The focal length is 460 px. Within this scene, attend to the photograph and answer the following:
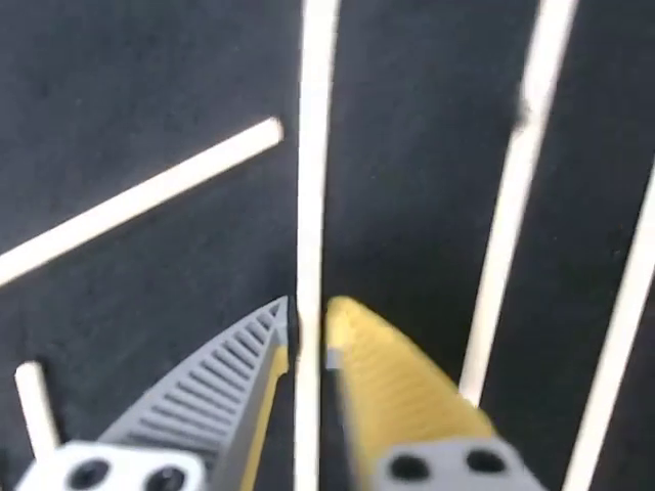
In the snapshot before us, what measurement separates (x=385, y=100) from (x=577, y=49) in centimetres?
4.7

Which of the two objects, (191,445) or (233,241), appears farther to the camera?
(233,241)

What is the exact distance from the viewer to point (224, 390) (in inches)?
3.80

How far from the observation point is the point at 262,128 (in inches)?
4.65

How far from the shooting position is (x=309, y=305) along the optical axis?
133mm

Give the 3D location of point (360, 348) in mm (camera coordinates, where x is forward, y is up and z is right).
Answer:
(109, -25, 10)

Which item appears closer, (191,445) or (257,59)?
(191,445)

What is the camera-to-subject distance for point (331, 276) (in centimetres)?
13.1

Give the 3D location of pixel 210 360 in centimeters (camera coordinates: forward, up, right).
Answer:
(10.4, -2.7, -2.4)

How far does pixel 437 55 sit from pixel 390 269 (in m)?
0.056

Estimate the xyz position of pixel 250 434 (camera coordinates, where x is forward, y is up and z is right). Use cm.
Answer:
(9.6, -4.0, -1.4)

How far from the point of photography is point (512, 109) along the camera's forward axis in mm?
116

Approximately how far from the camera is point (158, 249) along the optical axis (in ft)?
0.420

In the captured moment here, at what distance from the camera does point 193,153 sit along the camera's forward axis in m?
0.120

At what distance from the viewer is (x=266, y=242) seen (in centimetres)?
12.8

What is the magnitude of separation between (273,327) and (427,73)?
7.3 cm

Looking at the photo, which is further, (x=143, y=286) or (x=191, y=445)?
(x=143, y=286)

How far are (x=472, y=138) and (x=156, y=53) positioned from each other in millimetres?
81

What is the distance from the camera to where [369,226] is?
0.126 meters

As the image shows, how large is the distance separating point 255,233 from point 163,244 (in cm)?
2.5

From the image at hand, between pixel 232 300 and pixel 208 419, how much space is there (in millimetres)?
47
